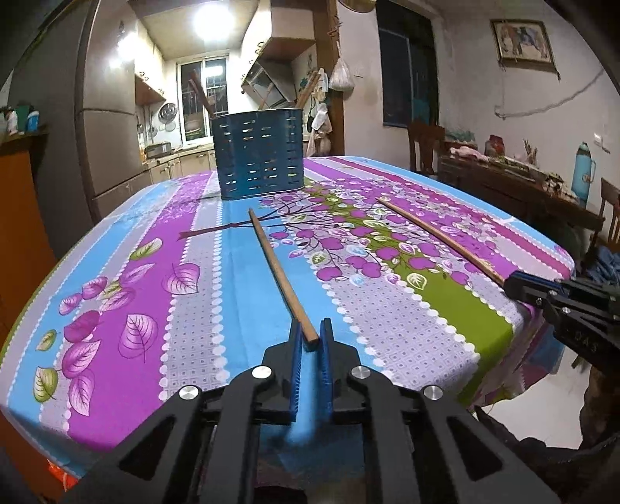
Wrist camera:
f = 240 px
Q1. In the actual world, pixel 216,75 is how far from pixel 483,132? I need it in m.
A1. approximately 3.55 m

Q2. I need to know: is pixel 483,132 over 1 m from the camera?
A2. yes

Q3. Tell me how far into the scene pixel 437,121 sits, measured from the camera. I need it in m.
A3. approximately 1.84 m

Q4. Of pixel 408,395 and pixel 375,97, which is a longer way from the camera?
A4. pixel 375,97

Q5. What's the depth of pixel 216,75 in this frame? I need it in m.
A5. approximately 2.53 m

